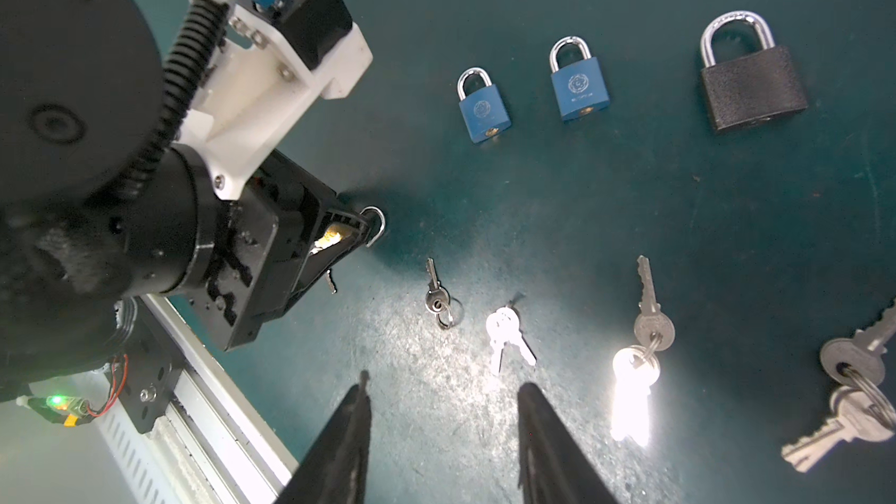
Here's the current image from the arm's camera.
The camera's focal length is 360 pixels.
[request] In this photo, with respect to the blue padlock located at (579, 85), does the black padlock located at (753, 87) appear left or right?
[reply] right
[request] Image-space vertical direction needed to move the small silver key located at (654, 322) onto the blue padlock located at (579, 85): up or down?
[reply] up
[request] Relative to the small silver key located at (654, 322), how far left/right, up/down and forward/back is the black padlock located at (753, 87), using the camera's directions?
[reply] 1.4 in right, 3.9 in up and 0.4 in back
